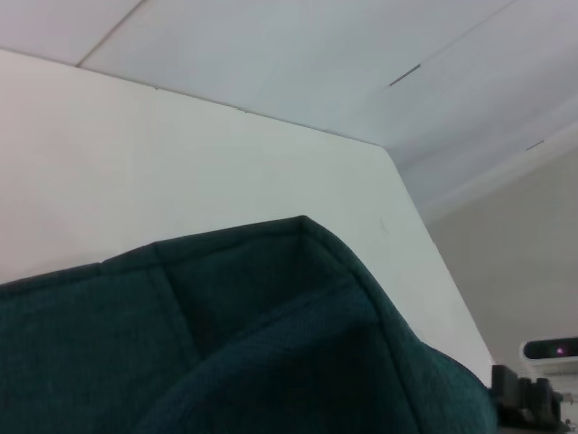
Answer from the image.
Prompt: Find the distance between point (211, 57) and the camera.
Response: 53.1 centimeters.

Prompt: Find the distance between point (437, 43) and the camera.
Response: 65.8 centimeters.

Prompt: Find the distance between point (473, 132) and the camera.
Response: 101.0 centimeters.

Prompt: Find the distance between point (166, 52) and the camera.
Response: 50.0 centimeters.

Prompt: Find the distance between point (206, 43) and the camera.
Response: 50.7 centimeters.

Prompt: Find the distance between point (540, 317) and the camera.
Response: 152.0 centimeters.

